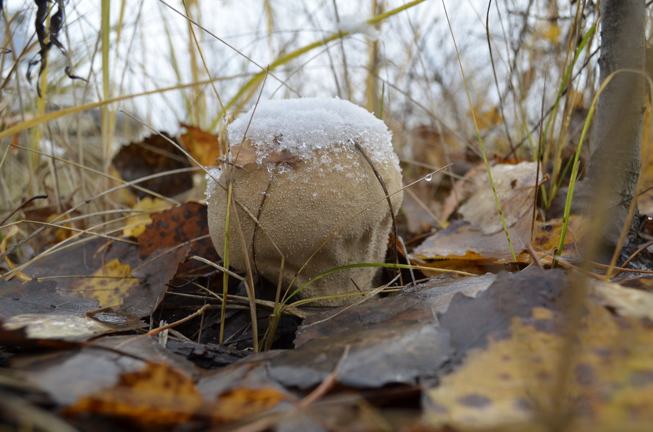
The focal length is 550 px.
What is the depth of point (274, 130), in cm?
16.3
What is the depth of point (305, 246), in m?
0.17
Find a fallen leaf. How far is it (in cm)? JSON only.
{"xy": [392, 307], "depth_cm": 14.8}
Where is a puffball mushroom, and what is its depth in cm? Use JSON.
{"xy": [308, 194], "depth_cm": 15.8}
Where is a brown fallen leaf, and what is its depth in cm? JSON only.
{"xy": [498, 243], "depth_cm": 20.5}
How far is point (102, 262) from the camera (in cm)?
21.7
